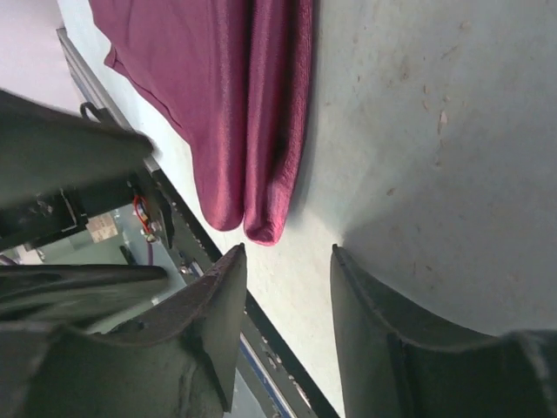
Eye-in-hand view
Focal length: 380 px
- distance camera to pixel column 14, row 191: 15.5 centimetres
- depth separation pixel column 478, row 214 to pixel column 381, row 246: 3.6 centimetres
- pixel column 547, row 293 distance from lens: 8.2 centimetres
